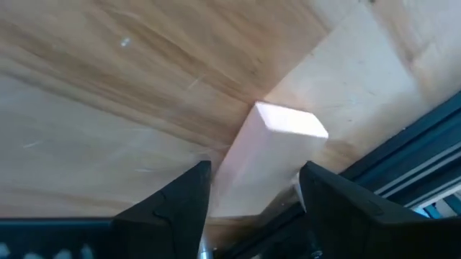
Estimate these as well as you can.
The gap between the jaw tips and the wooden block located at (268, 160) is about 0.018 m.
